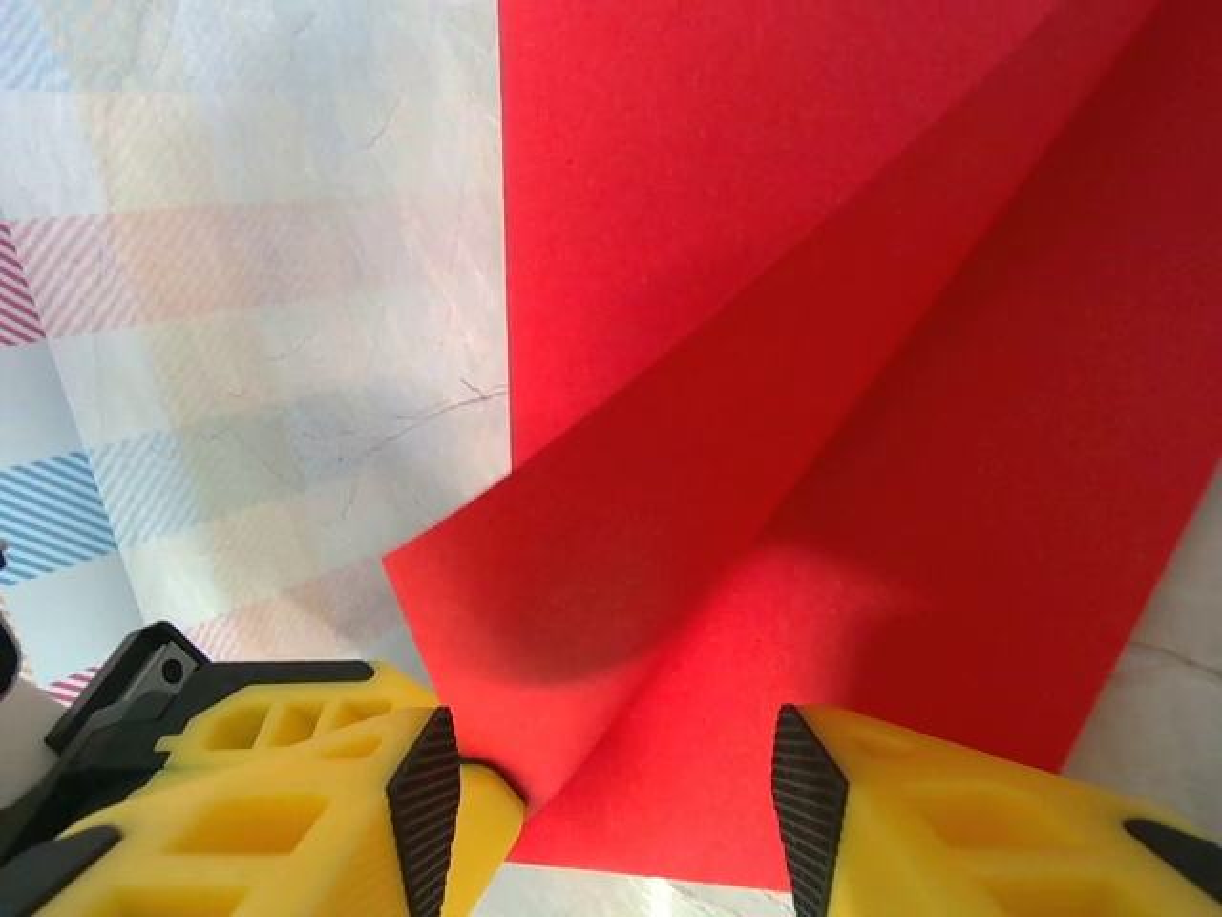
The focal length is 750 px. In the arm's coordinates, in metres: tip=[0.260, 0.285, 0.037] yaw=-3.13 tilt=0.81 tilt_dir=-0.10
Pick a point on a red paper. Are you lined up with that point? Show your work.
Red paper: pixel (957, 568)
Spot straight below the gripper: (735, 659)
Error right in the picture ≈ 0.028 m
Error up in the picture ≈ 0.026 m
Picture right, in the arm's axes = (cos(yaw), sin(yaw)) = (cos(-3.13), sin(-3.13)) = (-1.000, -0.012)
Picture up, in the arm's axes = (-sin(yaw), cos(yaw)) = (0.012, -1.000)
Move = error right × picture right + error up × picture up = 0.028 × (-1.000, -0.012) + 0.026 × (0.012, -1.000) = (-0.028, -0.026) m
Target = tip + move = (0.260, 0.285) + (-0.028, -0.026) = (0.232, 0.259) m
Distance to move = √((-0.028)² + (-0.026)²) = 0.038 m
Lined up (within 0.02 m)? 0.038 ≥ 0.02, so no
